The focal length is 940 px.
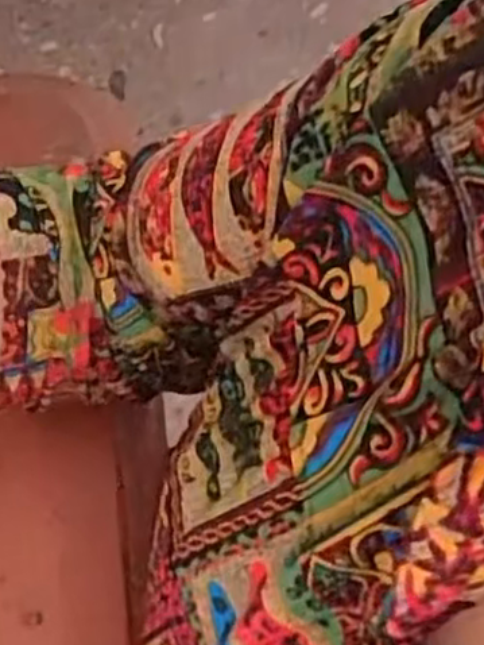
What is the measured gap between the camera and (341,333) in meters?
0.275

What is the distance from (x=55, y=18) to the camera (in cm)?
143.9

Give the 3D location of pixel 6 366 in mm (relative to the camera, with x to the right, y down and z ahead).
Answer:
(-93, 17, 363)

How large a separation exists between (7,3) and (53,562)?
4.012 ft

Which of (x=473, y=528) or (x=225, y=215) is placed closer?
(x=473, y=528)

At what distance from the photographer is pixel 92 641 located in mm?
407

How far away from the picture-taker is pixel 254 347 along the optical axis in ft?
1.023

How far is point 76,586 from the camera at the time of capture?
1.363 ft

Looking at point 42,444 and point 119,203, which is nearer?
point 119,203

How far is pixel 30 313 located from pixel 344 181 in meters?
0.147

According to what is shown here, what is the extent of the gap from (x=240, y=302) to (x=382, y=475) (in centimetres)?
9.1

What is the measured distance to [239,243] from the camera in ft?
1.003

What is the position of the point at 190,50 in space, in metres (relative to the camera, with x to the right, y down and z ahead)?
(-0.079, -0.417, 1.434)

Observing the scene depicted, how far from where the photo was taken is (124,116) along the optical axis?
4.533 feet

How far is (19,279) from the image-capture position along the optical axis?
1.149 feet

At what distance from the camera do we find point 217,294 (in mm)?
328

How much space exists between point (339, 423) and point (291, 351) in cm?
3.8

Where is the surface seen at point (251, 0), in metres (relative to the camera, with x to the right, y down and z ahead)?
(0.014, -0.504, 1.470)

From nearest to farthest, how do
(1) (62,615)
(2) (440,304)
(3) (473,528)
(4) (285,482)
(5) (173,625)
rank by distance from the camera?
1. (3) (473,528)
2. (2) (440,304)
3. (4) (285,482)
4. (5) (173,625)
5. (1) (62,615)

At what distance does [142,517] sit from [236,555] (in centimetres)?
13.8

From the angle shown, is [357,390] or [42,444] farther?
[42,444]

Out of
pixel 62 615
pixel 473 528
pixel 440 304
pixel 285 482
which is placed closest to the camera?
pixel 473 528

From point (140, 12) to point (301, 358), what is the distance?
128.5 centimetres
